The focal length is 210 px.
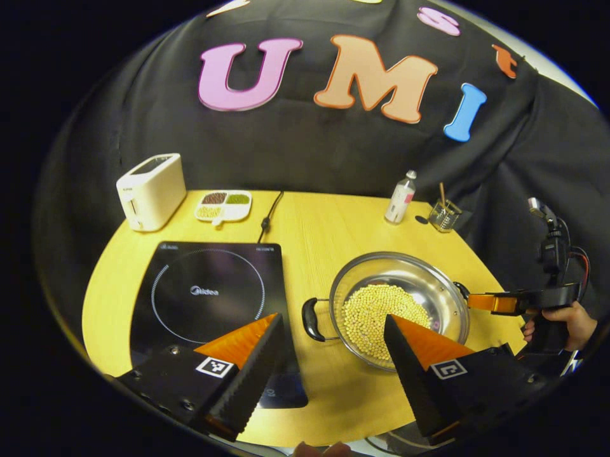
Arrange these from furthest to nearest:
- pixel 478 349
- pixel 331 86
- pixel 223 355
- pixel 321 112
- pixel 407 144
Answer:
pixel 407 144 > pixel 321 112 > pixel 331 86 > pixel 478 349 > pixel 223 355

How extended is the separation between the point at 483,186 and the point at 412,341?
3.162ft

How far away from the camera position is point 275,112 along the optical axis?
0.464m

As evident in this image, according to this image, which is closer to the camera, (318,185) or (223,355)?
(223,355)

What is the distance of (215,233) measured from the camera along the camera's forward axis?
47.2cm

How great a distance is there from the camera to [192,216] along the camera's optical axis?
1.685 ft

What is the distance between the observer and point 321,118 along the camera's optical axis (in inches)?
19.05

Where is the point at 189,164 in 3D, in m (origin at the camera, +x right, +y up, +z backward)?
(-0.380, 0.230, -0.549)

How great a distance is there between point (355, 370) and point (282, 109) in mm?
669

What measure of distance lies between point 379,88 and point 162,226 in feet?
2.385

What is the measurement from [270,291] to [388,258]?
8.84 inches

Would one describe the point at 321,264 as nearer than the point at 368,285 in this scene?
No

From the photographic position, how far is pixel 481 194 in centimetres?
65.1

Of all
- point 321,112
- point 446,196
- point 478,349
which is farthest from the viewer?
point 446,196

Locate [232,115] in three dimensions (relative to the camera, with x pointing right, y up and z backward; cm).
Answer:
(-21.5, 35.4, -45.7)

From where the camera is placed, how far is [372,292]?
1.117 feet

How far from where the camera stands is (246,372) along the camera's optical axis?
0.069m

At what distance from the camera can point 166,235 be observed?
439mm

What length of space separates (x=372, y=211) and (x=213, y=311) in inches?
22.10

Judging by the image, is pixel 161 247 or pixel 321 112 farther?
pixel 321 112

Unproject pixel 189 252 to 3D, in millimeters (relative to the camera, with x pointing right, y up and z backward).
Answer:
(-225, -51, -345)

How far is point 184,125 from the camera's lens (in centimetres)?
45.3

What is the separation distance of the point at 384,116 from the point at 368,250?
17.44 inches
